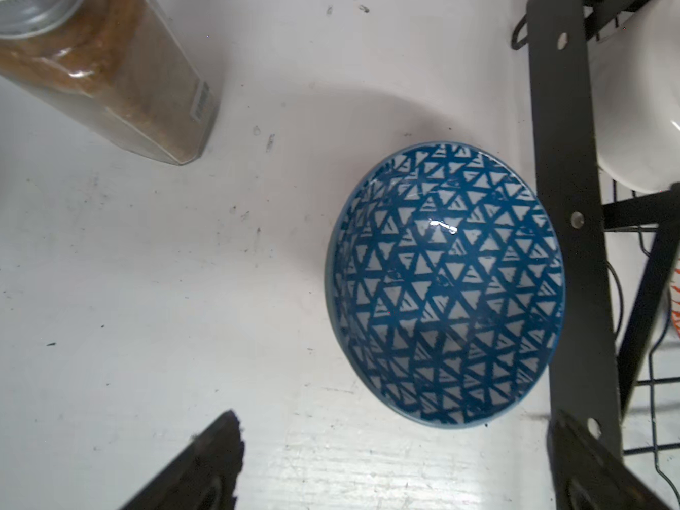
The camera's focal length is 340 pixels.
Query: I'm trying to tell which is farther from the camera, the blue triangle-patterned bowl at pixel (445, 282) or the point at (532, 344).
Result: the blue triangle-patterned bowl at pixel (445, 282)
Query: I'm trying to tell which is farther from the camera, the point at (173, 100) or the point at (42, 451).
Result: the point at (42, 451)
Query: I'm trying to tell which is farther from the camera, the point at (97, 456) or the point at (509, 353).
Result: the point at (97, 456)
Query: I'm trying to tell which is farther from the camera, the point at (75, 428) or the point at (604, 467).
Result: the point at (75, 428)
